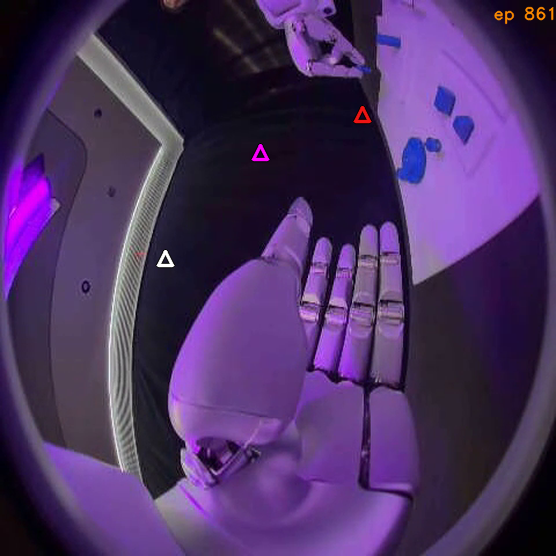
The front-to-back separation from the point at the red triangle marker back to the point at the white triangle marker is 28.0cm.
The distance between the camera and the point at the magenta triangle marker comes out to 80.7cm.
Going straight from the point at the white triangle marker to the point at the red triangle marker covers 148.8cm.
